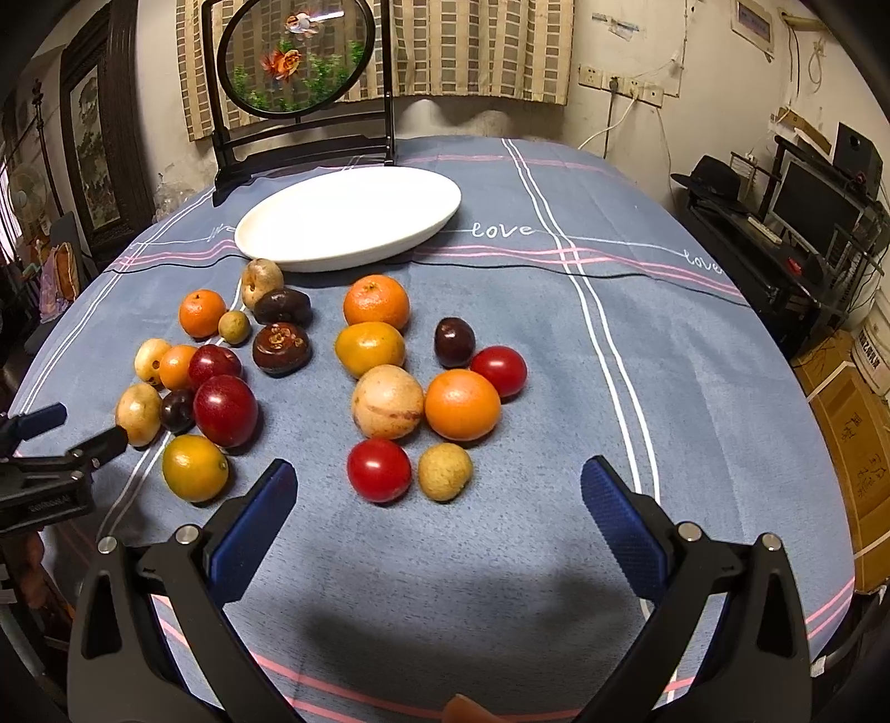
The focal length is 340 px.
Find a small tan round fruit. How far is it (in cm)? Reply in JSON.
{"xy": [446, 465], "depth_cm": 15.2}
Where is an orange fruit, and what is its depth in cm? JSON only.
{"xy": [461, 407], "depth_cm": 16.4}
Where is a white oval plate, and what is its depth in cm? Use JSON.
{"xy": [341, 219], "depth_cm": 37.0}
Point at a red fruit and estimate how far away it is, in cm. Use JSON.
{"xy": [227, 410], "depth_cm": 15.9}
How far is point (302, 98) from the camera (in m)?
0.442
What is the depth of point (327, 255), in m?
0.258
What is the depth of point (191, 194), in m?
1.130
